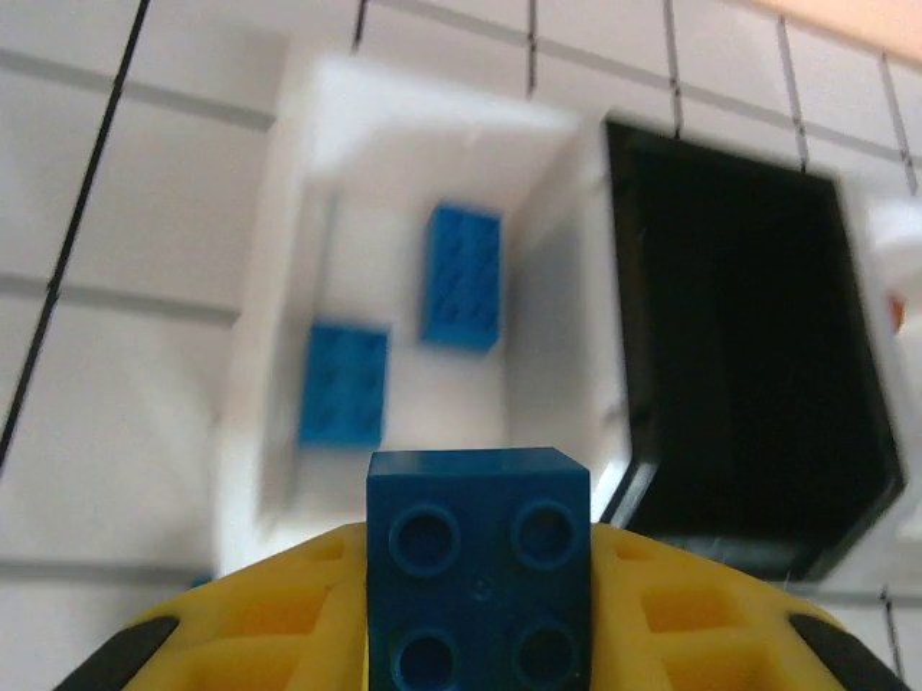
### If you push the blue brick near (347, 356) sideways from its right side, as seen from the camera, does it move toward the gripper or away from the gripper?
Away from the gripper.

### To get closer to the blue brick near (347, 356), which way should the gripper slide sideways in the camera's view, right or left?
Left.

